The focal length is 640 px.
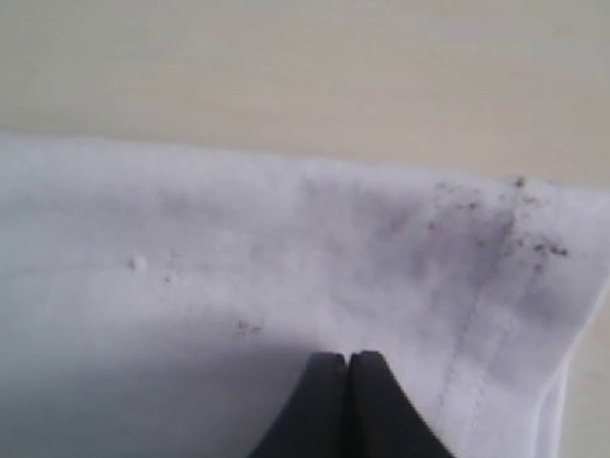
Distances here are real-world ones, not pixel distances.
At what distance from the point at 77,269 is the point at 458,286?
8.2 centimetres

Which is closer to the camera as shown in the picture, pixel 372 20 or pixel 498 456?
pixel 498 456

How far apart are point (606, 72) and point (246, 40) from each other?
93 mm

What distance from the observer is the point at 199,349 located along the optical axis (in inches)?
5.35

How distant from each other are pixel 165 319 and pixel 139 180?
0.030 m

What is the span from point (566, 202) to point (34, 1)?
0.144 metres

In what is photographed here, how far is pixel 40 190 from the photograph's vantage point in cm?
14.2

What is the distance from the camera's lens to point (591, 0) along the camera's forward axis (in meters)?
0.168

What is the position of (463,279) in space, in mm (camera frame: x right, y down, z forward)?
(34, 11, 138)

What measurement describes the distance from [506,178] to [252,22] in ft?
0.253

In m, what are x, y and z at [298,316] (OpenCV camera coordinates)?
(-0.001, 0.019, 0.137)

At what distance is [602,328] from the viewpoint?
141mm

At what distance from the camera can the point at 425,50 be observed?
165 mm

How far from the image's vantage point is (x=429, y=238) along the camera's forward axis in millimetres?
138

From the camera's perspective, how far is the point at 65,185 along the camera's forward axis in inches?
5.56

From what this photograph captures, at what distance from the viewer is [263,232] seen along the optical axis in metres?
0.138

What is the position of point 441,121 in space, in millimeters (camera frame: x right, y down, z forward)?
(34, -27, 158)

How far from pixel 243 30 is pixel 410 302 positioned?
8.4cm

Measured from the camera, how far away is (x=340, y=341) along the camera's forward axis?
0.136 m

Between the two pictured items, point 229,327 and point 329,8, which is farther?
point 329,8

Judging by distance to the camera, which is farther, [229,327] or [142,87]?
[142,87]
